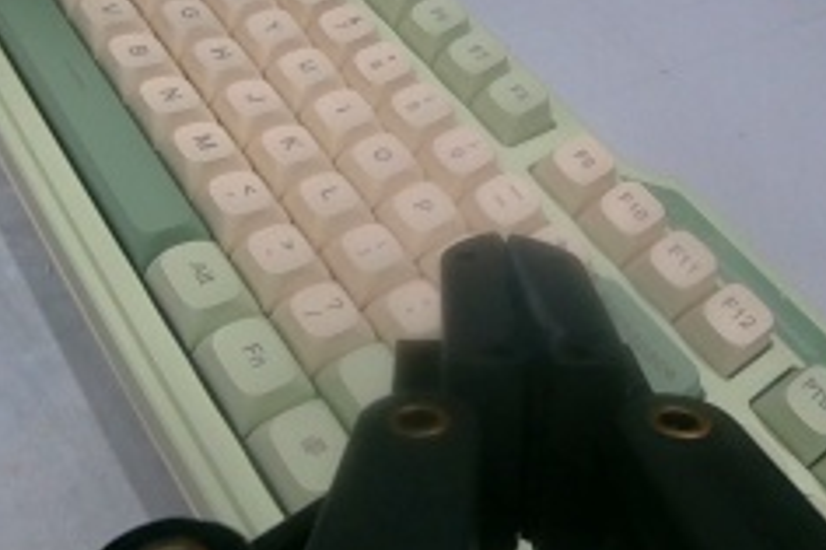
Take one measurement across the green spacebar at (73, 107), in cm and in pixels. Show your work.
True size ≈ 1.7 cm
Endpoints: (51, 123), (110, 84)
Size in pixels = sqrt((110 - 51)^2 + (123 - 84)^2) = 71 px
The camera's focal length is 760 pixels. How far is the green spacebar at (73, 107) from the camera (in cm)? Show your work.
Depth = focal length * true size / size in pixels = 760 * 1.7 / 71 = 18.2 cm
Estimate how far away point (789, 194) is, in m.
0.28
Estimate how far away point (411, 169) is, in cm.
19.7
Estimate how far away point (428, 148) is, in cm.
20.1
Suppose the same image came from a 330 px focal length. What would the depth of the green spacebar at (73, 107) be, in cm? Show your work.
Depth = focal length * true size / size in pixels = 330 * 1.7 / 71 = 7.9 cm
